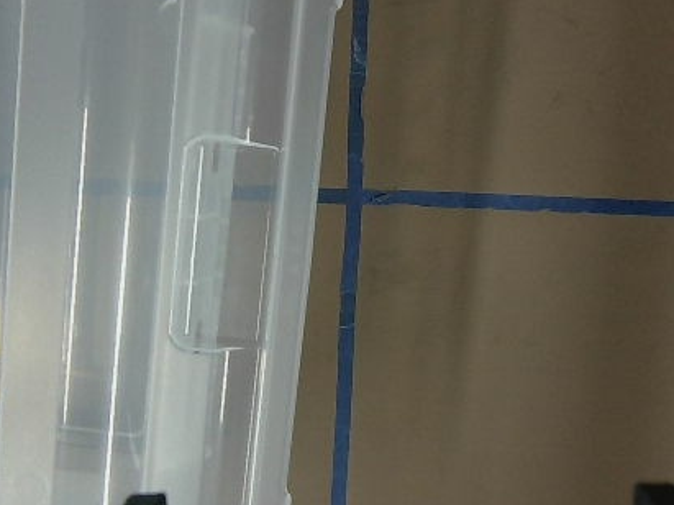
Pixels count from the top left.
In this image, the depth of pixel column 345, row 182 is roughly 48 centimetres.
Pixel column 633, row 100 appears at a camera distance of 47 centimetres.
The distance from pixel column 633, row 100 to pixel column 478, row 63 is 10 centimetres.
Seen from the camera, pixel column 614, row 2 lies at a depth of 46 centimetres.
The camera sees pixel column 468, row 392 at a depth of 50 centimetres.
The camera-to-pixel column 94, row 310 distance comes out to 44 centimetres.
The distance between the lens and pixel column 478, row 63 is 47 centimetres.
